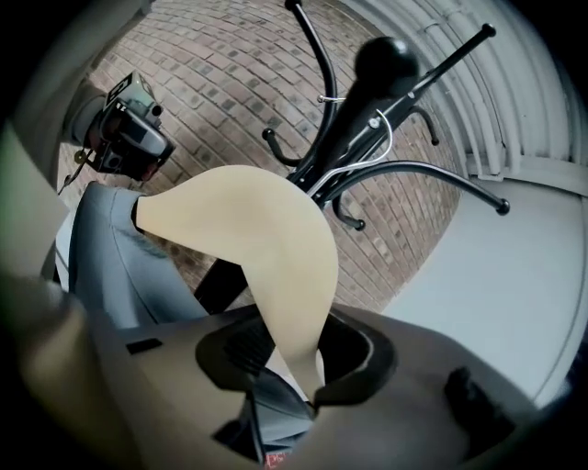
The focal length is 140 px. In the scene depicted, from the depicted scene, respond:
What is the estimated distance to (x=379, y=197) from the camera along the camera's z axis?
550 millimetres

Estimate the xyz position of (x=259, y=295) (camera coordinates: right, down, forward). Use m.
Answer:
(-0.019, 0.033, 0.069)

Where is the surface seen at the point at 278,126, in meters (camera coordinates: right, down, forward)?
(-0.055, -0.368, 0.403)

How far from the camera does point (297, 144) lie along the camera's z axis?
43.0 cm

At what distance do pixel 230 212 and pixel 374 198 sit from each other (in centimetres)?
62.7

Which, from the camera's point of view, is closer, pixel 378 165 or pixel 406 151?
pixel 378 165

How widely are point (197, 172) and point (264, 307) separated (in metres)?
0.522

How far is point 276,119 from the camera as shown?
394 millimetres

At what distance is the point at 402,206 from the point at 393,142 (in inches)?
12.18

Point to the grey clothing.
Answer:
(110,257)

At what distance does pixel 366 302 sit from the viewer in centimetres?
74.0

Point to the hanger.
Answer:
[266,248]

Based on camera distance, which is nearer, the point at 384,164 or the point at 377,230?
the point at 384,164

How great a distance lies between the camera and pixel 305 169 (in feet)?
0.461

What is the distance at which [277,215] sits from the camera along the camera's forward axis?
0.067m

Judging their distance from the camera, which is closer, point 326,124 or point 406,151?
point 326,124

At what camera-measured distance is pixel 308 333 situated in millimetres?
74

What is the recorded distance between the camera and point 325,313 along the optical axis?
7.4 cm

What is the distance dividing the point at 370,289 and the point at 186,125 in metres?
1.139
